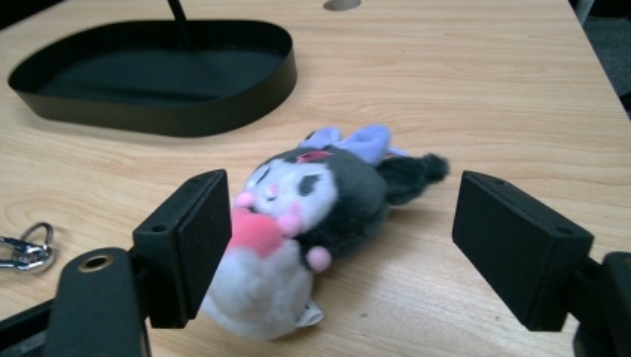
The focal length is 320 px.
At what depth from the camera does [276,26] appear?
309 mm

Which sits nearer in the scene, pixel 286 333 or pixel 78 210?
pixel 286 333

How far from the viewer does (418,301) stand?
14.8 cm

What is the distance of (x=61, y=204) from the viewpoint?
8.82 inches

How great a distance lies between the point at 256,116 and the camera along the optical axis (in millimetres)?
260

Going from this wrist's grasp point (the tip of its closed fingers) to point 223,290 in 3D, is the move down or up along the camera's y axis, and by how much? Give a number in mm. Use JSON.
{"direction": "down", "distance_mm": 35}

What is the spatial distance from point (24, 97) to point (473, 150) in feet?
1.25

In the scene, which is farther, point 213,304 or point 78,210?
point 78,210

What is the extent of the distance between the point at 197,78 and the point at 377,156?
0.23 m

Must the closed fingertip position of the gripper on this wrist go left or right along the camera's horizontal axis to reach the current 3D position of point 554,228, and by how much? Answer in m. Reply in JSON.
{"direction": "right", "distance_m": 0.041}

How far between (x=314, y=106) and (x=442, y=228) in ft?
0.47

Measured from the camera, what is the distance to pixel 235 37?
35.2 cm

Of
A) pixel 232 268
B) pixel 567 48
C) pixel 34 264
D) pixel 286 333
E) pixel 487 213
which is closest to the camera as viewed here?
pixel 487 213

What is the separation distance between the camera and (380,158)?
0.17 metres

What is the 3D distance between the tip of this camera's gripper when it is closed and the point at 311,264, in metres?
0.04

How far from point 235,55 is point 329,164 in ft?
0.83

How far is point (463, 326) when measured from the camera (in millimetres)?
139

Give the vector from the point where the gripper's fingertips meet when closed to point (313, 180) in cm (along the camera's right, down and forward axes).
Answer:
(-1.0, -0.5, 3.0)

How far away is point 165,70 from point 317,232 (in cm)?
29.5

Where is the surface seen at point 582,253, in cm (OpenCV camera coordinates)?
(5.4, 1.5, 6.5)

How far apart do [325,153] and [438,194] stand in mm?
78

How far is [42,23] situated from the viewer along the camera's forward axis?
526 mm

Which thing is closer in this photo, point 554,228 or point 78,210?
point 554,228

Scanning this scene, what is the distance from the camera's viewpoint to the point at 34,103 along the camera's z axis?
11.54 inches

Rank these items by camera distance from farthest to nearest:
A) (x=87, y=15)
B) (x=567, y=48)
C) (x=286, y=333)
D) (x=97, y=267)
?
(x=87, y=15) > (x=567, y=48) > (x=286, y=333) > (x=97, y=267)

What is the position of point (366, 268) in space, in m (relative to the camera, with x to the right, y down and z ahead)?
(0.026, 0.046, 0.163)

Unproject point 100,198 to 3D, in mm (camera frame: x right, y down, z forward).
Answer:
(-149, 14, 223)
